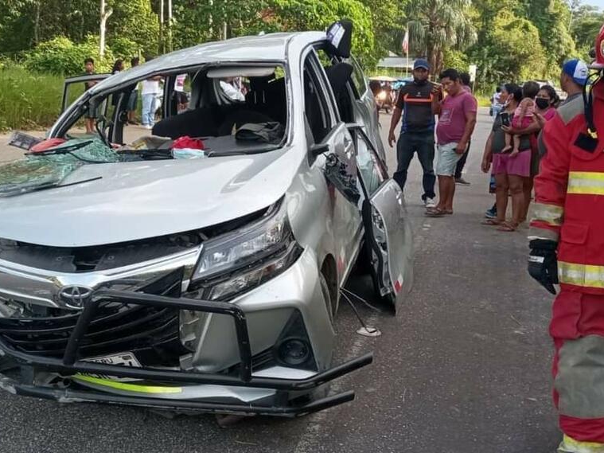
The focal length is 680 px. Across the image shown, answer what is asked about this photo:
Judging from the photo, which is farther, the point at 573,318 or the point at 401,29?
the point at 401,29

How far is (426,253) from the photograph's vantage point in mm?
6490

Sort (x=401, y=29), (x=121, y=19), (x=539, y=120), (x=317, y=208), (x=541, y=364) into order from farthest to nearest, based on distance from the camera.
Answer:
(x=401, y=29) → (x=121, y=19) → (x=539, y=120) → (x=541, y=364) → (x=317, y=208)

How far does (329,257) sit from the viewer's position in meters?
3.28

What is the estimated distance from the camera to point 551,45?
70.9m

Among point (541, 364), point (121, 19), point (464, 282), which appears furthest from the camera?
point (121, 19)

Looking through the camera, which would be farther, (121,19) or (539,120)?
(121,19)

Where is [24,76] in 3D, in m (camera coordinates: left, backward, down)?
(6.87, -17.11, -3.70)

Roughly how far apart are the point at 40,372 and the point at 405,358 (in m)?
2.11

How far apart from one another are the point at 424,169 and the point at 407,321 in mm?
3908

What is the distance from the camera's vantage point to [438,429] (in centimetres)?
318

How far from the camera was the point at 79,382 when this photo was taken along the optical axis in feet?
8.89

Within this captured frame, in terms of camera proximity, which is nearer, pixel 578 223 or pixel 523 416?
pixel 578 223

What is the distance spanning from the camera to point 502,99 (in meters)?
12.6

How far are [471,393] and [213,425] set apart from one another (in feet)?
4.50

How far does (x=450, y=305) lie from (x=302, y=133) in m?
2.11

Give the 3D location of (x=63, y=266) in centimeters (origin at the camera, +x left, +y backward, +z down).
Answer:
(92, -265, 15)

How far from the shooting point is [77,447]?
2933 millimetres

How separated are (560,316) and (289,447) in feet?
4.22

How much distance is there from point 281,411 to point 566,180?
4.66 feet

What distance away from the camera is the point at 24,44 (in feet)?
102

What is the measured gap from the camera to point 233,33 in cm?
2614

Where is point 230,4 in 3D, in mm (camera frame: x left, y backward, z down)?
(2367, -22658, -7357)
